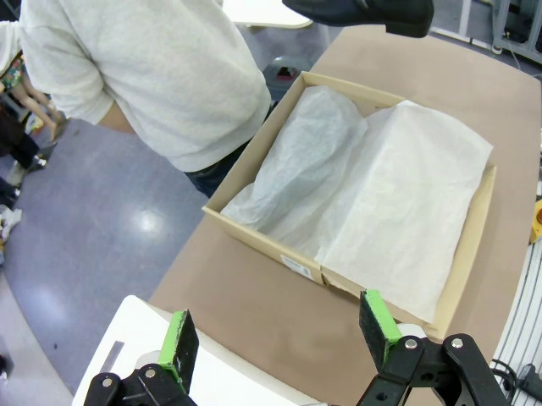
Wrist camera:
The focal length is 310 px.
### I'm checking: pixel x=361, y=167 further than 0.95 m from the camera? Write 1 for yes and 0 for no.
0

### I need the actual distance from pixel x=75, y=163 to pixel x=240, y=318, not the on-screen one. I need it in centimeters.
263.9 cm

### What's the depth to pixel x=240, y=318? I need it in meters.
0.509 m

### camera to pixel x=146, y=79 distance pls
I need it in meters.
0.489 m

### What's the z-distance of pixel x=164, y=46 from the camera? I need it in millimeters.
462 mm

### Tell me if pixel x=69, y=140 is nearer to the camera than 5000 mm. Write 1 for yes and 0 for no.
1

